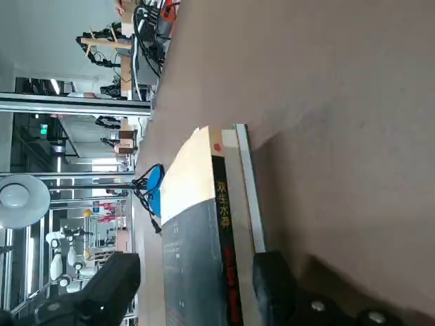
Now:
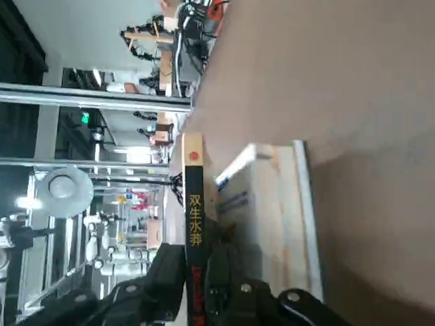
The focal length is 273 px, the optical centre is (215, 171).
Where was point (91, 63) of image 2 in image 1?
[47, 72]
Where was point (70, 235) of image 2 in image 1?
[31, 255]
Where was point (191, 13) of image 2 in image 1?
[145, 16]
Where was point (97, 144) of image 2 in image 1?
[58, 157]
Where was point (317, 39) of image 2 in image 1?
[251, 30]
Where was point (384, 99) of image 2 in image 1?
[303, 75]
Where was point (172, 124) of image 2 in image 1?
[135, 130]
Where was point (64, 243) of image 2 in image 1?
[25, 263]
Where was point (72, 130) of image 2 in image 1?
[29, 143]
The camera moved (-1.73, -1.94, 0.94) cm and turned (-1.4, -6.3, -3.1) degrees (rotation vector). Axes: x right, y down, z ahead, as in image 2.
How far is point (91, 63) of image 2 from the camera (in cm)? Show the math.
Same point in image 1: (47, 72)
Lens distortion: small
Corrected for the turn = (47, 72) rotated by (1.4, 6.3, 3.1) degrees = (90, 63)
Disparity in x = 90 - 91 = -1 px, too small to triangulate
Estimated depth: about 540.3 cm
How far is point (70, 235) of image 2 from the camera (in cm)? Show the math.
Same point in image 1: (31, 255)
Lens distortion: small
Corrected for the turn = (31, 255) rotated by (1.4, 6.3, 3.1) degrees = (69, 234)
Disparity in x = 69 - 70 = -1 px, too small to triangulate
Estimated depth: about 471.7 cm
